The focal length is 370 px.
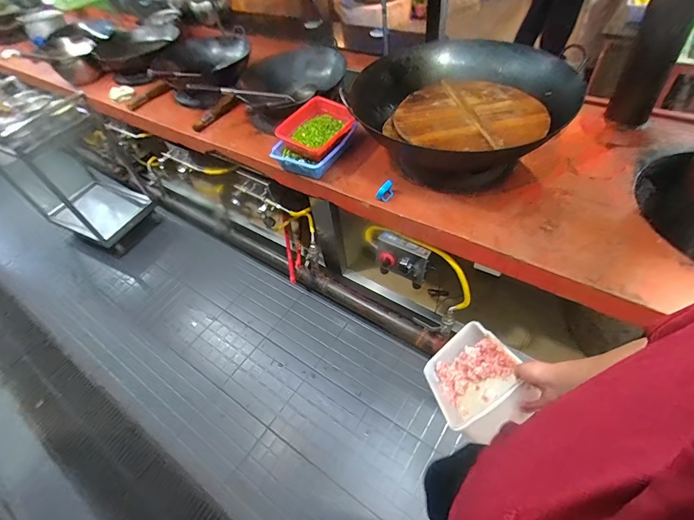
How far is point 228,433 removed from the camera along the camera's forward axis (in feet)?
4.895

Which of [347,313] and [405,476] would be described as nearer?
[405,476]

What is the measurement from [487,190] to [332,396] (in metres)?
1.033

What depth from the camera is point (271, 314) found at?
1849 millimetres

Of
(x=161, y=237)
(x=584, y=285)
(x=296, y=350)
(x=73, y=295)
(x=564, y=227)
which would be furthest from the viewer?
(x=161, y=237)

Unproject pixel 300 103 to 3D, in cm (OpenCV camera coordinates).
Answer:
(-21.3, -71.0, 166.3)

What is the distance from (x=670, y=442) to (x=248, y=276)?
1965mm

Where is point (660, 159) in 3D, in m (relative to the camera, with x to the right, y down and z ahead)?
(0.989, -0.316, 1.155)

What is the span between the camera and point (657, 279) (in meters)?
0.895

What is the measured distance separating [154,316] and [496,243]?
172.5 centimetres

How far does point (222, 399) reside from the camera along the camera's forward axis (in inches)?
62.90

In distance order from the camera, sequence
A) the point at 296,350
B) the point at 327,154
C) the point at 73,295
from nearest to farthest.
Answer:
the point at 327,154 < the point at 296,350 < the point at 73,295

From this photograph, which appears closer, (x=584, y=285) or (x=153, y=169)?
(x=584, y=285)

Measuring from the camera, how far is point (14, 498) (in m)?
1.406

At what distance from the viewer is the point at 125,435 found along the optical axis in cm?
153.1

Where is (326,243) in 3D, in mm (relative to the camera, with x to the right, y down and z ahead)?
(-103, -82, 1804)

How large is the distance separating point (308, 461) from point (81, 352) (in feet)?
4.125

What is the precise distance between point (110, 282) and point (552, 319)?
88.32 inches

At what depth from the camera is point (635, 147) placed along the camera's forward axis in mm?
1179

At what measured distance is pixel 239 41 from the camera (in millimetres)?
1891

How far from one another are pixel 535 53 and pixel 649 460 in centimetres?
130.6

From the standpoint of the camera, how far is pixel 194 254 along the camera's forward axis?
2.214 meters

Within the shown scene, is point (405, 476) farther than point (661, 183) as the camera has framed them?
Yes
